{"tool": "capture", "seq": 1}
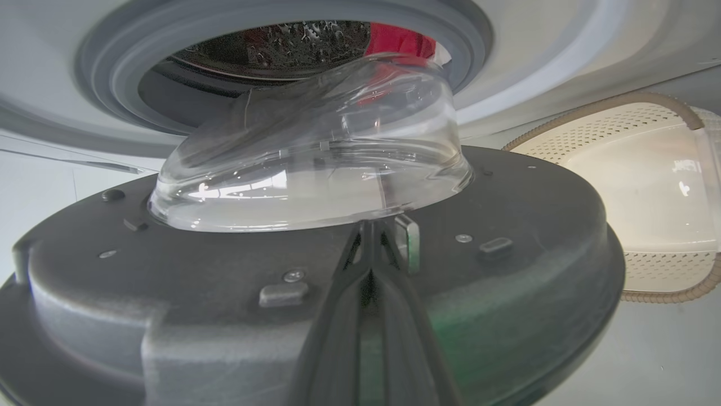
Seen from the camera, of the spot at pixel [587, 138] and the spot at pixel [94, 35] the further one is the spot at pixel [587, 138].
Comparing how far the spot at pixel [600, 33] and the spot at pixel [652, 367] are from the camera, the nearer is the spot at pixel [600, 33].
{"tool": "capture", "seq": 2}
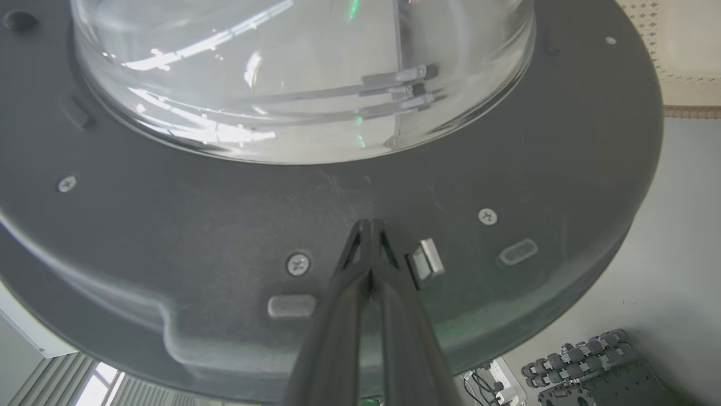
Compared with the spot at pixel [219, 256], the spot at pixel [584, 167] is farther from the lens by 2.6cm.
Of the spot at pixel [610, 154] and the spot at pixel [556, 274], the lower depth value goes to the spot at pixel [556, 274].
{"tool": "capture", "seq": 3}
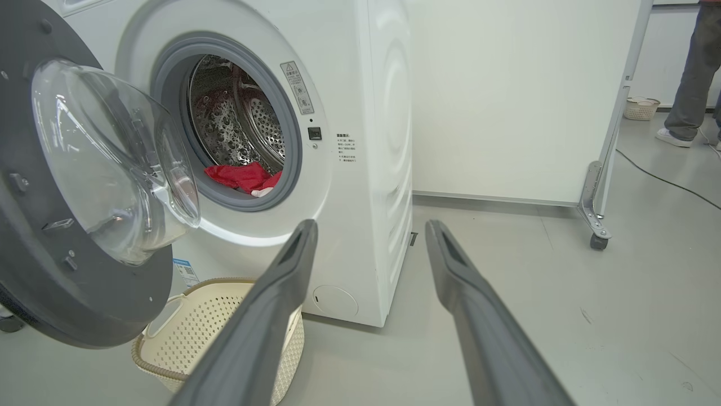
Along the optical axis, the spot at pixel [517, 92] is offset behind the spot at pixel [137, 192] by 49.1cm.
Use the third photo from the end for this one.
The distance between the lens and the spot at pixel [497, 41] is 18.3cm.
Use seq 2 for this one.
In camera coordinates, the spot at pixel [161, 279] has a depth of 11.5cm.
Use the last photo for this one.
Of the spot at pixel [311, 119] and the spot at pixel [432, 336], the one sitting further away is the spot at pixel [432, 336].
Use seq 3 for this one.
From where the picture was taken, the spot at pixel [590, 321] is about 64.3cm away.
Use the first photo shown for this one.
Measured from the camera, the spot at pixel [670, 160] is 34.0cm away.
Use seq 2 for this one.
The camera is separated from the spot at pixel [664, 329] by 40.0cm.
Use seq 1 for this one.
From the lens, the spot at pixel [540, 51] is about 19.3cm away.
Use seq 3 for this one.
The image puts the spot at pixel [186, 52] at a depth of 45.5cm.
